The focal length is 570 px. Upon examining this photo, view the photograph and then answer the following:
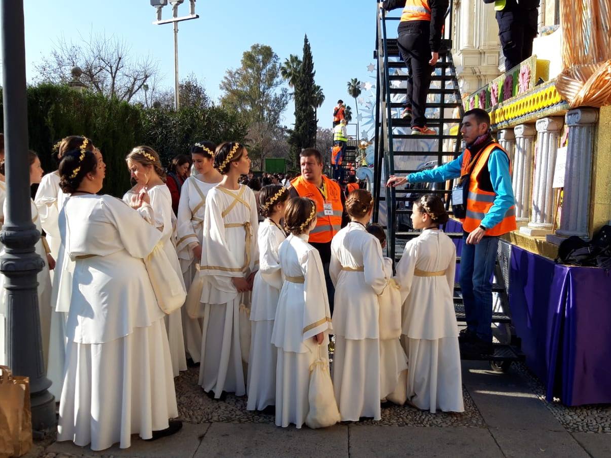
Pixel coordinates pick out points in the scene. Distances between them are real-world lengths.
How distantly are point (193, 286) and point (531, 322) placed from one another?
2.93 m

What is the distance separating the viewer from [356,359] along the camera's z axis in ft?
13.0

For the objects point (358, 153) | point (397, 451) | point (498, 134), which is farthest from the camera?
point (358, 153)

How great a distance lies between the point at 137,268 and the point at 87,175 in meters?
0.62

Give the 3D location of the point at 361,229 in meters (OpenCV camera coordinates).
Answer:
(0.39, 0.01, 3.89)

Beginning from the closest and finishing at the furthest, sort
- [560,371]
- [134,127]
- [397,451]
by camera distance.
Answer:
[397,451]
[560,371]
[134,127]

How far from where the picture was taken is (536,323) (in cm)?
470

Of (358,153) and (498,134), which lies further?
(358,153)

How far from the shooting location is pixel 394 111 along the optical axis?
9.05m

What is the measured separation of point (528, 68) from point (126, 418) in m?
4.95

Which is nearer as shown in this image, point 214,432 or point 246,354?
point 214,432

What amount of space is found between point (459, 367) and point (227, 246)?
1941 mm

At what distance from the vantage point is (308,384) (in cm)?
379

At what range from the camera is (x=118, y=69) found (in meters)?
29.7

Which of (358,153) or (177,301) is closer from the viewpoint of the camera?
(177,301)

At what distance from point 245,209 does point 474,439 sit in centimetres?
235

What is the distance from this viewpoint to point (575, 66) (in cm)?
456

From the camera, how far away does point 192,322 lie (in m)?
5.33

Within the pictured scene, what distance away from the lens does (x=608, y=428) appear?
13.0 ft

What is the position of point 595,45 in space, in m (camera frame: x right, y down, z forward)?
(2.29, -1.46, 4.45)

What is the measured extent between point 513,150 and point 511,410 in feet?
11.8

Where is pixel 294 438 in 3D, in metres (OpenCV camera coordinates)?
(-0.07, 1.37, 3.72)

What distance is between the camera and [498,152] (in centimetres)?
476
